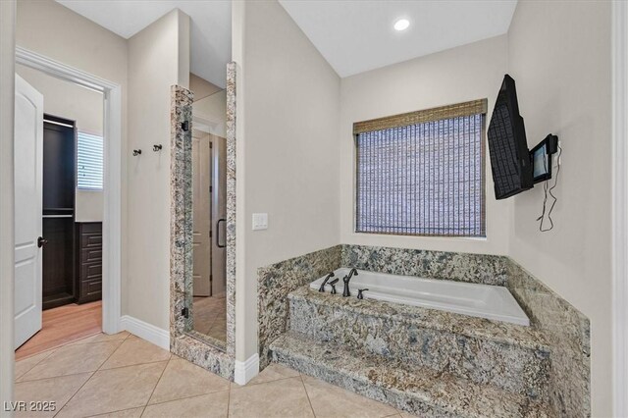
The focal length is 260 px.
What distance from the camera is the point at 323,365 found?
68.6 inches

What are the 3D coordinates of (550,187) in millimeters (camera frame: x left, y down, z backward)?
(-1291, -115, -1397)

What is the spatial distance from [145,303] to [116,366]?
0.52 m

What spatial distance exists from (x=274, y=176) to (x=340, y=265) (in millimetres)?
1550

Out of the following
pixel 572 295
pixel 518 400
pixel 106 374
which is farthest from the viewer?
pixel 106 374

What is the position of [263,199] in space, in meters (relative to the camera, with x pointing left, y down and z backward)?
(0.38, -0.07, -1.91)

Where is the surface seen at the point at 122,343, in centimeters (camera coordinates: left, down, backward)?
(166, 117, -221)

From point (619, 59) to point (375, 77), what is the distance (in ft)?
7.70

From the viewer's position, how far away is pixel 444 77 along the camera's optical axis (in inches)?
102

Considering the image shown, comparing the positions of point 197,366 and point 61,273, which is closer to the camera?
point 197,366

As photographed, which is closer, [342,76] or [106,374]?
[106,374]

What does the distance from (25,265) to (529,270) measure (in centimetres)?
398

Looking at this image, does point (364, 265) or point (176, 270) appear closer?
point (176, 270)

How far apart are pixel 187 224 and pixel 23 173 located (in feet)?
4.68

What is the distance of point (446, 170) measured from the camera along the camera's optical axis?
264 centimetres

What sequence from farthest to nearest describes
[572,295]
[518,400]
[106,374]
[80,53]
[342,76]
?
[342,76], [80,53], [106,374], [518,400], [572,295]

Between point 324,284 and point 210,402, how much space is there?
111 cm

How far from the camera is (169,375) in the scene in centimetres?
182

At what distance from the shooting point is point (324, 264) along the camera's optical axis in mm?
2699

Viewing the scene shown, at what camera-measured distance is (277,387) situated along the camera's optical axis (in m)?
1.70

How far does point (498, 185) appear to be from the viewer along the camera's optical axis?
186 cm

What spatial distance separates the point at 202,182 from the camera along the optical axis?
3094 millimetres

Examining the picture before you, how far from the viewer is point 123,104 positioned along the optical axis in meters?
2.45
